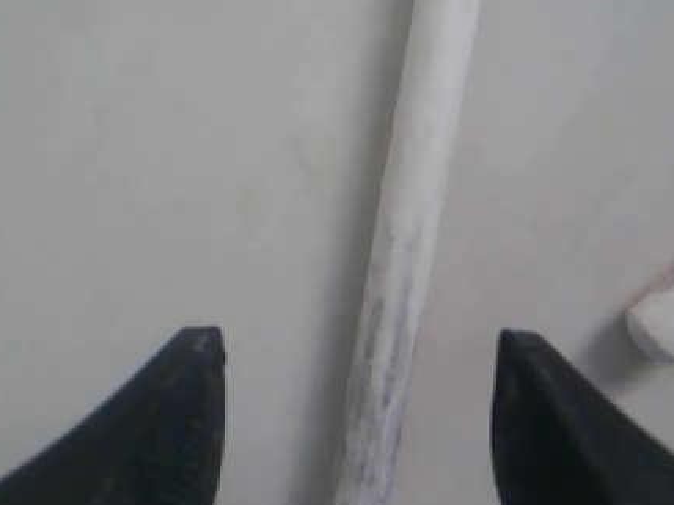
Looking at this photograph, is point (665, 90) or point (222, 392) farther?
point (665, 90)

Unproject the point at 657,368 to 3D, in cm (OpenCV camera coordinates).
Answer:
(7.6, 2.7, 18.5)

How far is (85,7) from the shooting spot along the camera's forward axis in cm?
17.9

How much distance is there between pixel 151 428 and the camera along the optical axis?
0.287 ft

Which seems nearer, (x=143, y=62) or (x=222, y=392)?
(x=222, y=392)

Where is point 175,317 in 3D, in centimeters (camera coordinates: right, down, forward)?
(-3.9, 1.5, 19.0)

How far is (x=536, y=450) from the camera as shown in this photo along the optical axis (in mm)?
98

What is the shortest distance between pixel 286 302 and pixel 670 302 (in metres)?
0.087

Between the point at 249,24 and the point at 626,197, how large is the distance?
0.097 m

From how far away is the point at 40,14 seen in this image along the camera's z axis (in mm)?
180

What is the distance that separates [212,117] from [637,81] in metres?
0.099

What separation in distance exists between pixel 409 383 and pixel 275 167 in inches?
2.39

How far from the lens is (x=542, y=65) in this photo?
0.574 feet

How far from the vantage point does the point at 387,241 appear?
18.3 centimetres

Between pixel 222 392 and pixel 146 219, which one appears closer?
pixel 222 392

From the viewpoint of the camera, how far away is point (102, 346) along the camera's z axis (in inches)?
7.55

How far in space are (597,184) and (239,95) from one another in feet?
0.284

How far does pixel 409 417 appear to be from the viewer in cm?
19.1

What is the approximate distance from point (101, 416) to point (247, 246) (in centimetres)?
9.7

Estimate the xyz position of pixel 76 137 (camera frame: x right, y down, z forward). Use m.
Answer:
(-0.062, -0.027, 0.184)

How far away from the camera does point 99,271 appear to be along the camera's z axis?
18.9cm
